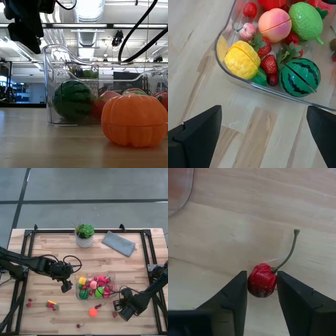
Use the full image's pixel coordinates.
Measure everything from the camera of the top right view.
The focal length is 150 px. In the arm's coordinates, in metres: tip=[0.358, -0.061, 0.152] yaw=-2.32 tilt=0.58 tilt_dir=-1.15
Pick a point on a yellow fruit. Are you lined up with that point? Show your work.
Yellow fruit: pixel (240, 59)
Spot straight below the gripper: (236, 112)
Gap right in the picture: about -0.002 m
Gap up in the picture: about 0.072 m
Picture right, in the arm's axes = (cos(yaw), sin(yaw)) = (cos(-2.32), sin(-2.32)) = (-0.681, -0.732)
Picture up, in the arm's axes = (-sin(yaw), cos(yaw)) = (0.732, -0.681)
Move = gap right * picture right + gap up * picture up = -0.002 * (-0.681, -0.732) + 0.072 * (0.732, -0.681) = (0.054, -0.048) m
New position = tip + move = (0.358, -0.061) + (0.054, -0.048) = (0.412, -0.109) m
Length of the move = sqrt(0.054^2 + (-0.048)^2) = 0.072 m
Lined up (within 0.02 m)? 0.072 >= 0.02, so no
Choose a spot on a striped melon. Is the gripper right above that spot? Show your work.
Striped melon: pixel (300, 77)
Spot straight below the gripper: (236, 112)
Gap right in the picture: about 0.085 m
Gap up in the picture: about 0.050 m
Picture right, in the arm's axes = (cos(yaw), sin(yaw)) = (cos(-2.32), sin(-2.32)) = (-0.681, -0.732)
Picture up, in the arm's axes = (-sin(yaw), cos(yaw)) = (0.732, -0.681)
Move = gap right * picture right + gap up * picture up = 0.085 * (-0.681, -0.732) + 0.050 * (0.732, -0.681) = (-0.021, -0.096) m
New position = tip + move = (0.358, -0.061) + (-0.021, -0.096) = (0.337, -0.157) m
Length of the move = sqrt((-0.021)^2 + (-0.096)^2) = 0.098 m
Lined up (within 0.02 m)? 0.098 >= 0.02, so no
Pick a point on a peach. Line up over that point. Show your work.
Peach: pixel (274, 24)
Spot straight below the gripper: (236, 112)
Gap right in the picture: about 0.049 m
Gap up in the picture: about 0.131 m
Picture right, in the arm's axes = (cos(yaw), sin(yaw)) = (cos(-2.32), sin(-2.32)) = (-0.681, -0.732)
Picture up, in the arm's axes = (-sin(yaw), cos(yaw)) = (0.732, -0.681)
Move = gap right * picture right + gap up * picture up = 0.049 * (-0.681, -0.732) + 0.131 * (0.732, -0.681) = (0.063, -0.125) m
New position = tip + move = (0.358, -0.061) + (0.063, -0.125) = (0.421, -0.186) m
Length of the move = sqrt(0.063^2 + (-0.125)^2) = 0.140 m
Lined up before moving (within 0.02 m)? 0.140 >= 0.02, so no
